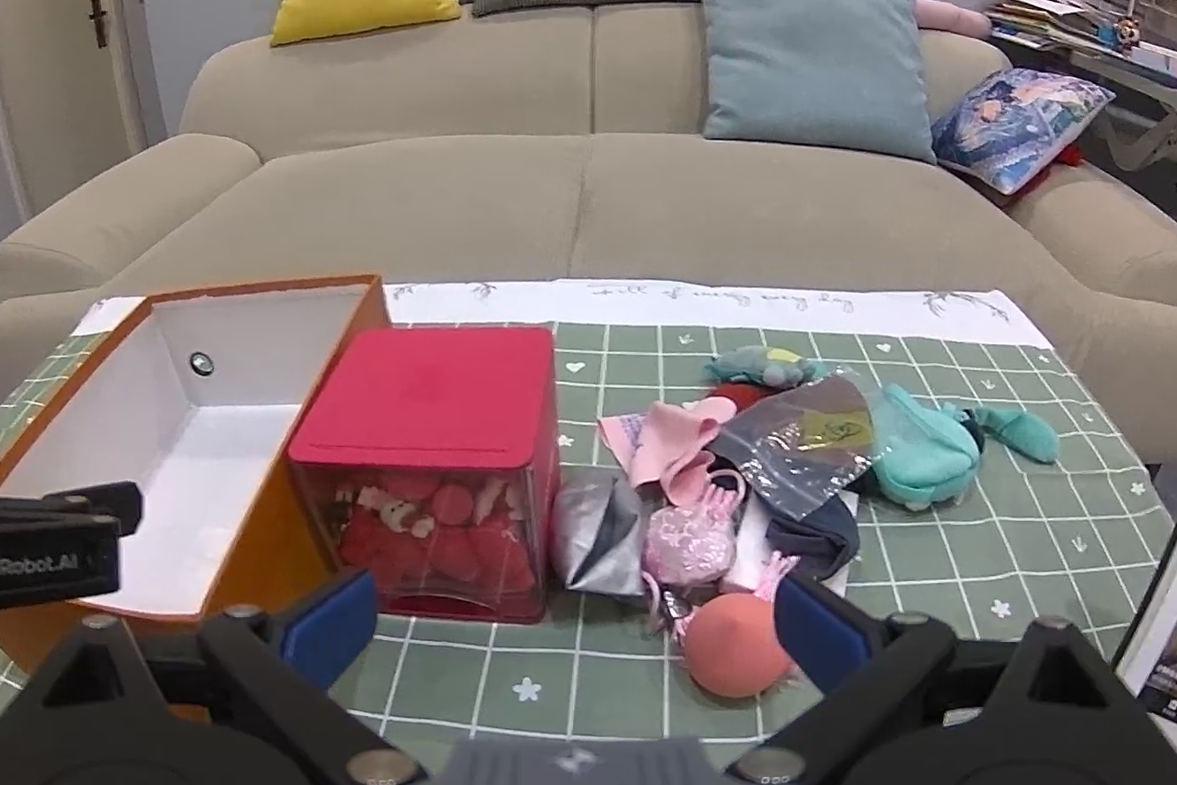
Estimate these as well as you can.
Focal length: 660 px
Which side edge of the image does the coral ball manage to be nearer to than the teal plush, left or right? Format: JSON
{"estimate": "left"}
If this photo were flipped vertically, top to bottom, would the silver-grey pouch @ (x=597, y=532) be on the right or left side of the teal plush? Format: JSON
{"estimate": "left"}
